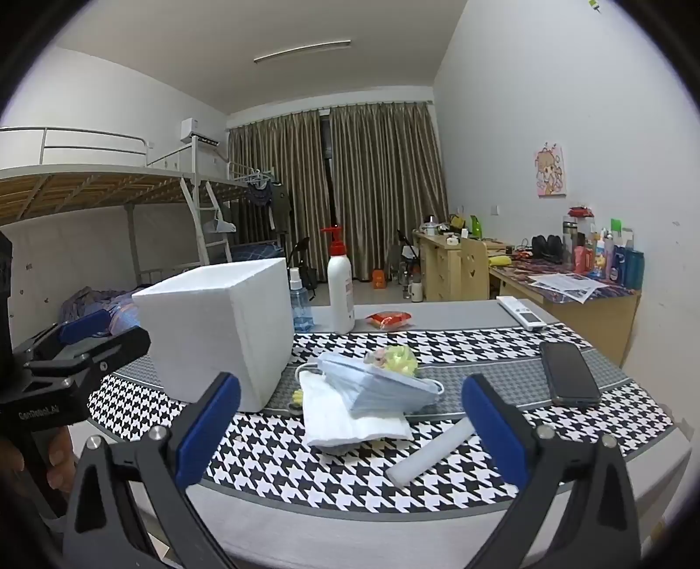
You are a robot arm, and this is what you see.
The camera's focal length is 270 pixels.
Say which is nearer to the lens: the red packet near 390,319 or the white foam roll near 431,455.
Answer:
The white foam roll.
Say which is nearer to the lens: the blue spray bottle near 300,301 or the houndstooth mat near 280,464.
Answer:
The houndstooth mat.
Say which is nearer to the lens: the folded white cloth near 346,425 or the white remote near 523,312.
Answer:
The folded white cloth.
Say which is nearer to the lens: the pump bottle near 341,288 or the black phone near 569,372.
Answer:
The black phone.
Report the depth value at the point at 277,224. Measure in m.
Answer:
3.624 m.
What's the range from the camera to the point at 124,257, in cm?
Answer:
193.3 cm.
